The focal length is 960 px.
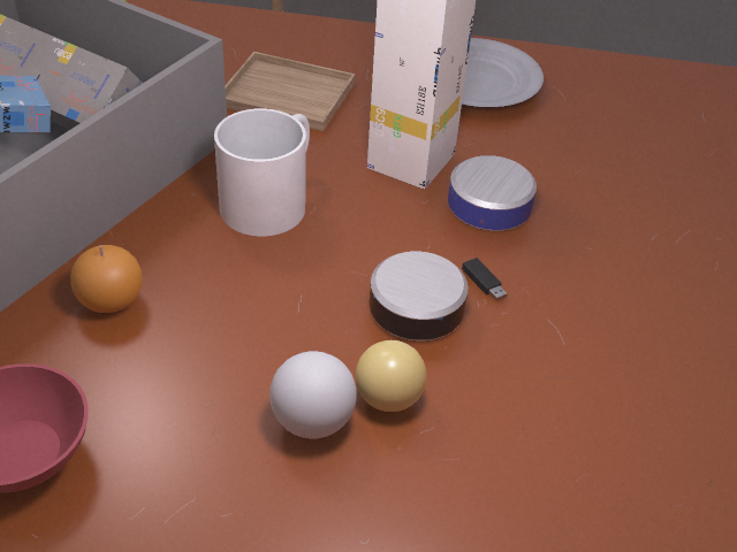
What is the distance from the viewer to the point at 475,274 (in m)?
0.884

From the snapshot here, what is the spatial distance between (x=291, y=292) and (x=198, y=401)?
0.477 ft

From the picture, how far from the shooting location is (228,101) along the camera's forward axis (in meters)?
1.068

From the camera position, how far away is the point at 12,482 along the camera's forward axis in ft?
2.167

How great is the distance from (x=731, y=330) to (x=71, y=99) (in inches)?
26.06

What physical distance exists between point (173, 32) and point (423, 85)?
265 mm

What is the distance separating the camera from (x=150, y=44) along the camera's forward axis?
1.000 metres

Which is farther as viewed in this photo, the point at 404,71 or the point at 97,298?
the point at 404,71

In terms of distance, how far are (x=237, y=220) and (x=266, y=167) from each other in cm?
7.3

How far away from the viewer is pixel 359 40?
119.9 centimetres

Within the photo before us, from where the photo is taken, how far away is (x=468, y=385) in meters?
0.798

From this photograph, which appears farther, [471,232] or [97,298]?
[471,232]

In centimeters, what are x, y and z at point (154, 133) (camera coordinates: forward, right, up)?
(91.8, -20.4, 13.6)

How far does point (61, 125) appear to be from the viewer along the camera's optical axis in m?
1.028

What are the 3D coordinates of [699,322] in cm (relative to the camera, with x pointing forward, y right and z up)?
(86.6, 29.8, -4.2)

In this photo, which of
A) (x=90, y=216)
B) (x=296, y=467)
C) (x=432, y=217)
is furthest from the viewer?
(x=432, y=217)

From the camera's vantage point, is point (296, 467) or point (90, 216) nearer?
point (296, 467)

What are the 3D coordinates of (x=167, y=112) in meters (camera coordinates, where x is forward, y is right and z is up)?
(0.922, -0.193, 0.157)

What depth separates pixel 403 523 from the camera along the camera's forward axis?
27.52 inches

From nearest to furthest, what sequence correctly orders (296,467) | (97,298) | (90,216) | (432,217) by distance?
(296,467) < (97,298) < (90,216) < (432,217)

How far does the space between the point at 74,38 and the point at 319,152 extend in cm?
30.5

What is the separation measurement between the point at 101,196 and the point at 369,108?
0.339m

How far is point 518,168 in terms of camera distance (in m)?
0.963
